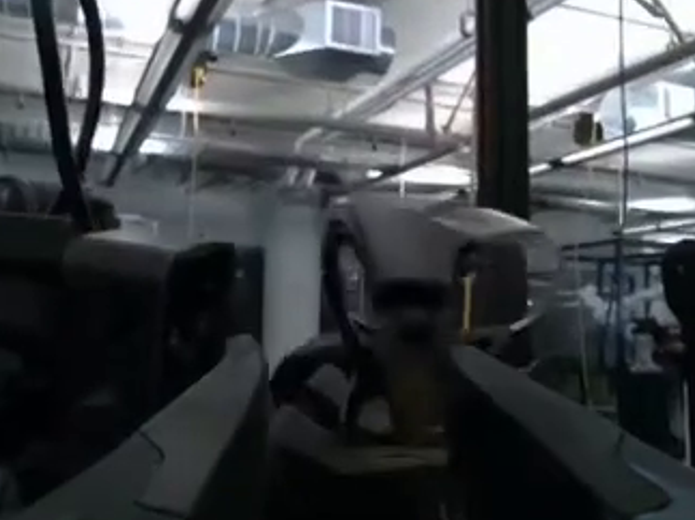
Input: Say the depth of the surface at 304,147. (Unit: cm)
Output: Looks like 513 cm.
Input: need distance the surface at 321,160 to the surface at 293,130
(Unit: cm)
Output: Just about 37 cm.
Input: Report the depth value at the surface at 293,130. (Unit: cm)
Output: Depth: 498 cm.
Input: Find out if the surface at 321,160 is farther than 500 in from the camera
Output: no
